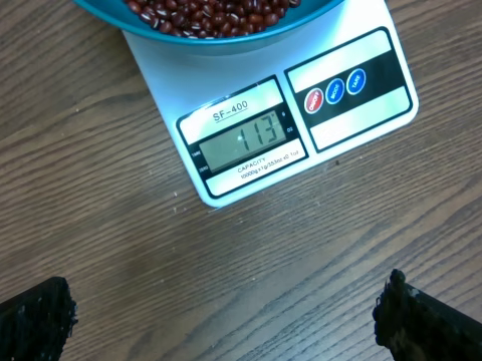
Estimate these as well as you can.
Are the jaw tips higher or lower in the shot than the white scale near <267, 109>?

Lower

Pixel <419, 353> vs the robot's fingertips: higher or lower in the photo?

Lower

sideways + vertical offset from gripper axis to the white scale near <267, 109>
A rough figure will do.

Right 0.02 meters, then up 0.02 meters

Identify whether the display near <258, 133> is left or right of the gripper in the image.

Right

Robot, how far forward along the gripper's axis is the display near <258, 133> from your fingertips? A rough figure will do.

0.13 meters

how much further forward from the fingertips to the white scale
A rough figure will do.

0.13 meters

